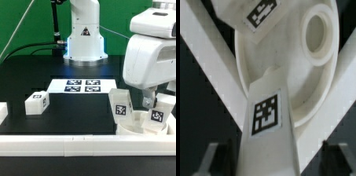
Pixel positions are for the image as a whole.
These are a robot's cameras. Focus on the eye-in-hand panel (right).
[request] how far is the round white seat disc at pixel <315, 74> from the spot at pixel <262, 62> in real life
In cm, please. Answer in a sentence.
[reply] The 3D distance between the spot at pixel <262, 62> and the round white seat disc at pixel <315, 74> comes to 6.1 cm.
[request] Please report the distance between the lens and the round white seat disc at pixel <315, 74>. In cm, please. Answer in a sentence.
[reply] Looking through the camera, the round white seat disc at pixel <315, 74> is about 14.2 cm away.
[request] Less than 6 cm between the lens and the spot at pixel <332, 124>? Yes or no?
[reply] no
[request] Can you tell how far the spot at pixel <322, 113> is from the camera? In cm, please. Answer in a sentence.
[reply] From where the picture was taken, the spot at pixel <322, 113> is about 12.8 cm away.
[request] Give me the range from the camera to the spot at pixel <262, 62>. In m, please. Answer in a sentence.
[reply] Relative to the camera, the spot at pixel <262, 62> sits at a depth of 0.148 m.
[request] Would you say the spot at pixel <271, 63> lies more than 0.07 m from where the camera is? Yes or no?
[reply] yes
